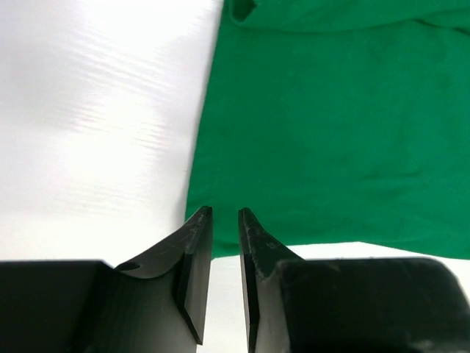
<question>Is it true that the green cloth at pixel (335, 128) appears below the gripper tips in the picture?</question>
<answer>No.</answer>
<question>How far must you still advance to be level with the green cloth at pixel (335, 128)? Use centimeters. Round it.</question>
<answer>7cm.</answer>
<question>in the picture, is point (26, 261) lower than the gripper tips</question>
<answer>Yes.</answer>
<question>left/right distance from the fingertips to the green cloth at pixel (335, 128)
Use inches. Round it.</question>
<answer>Right 3in.</answer>
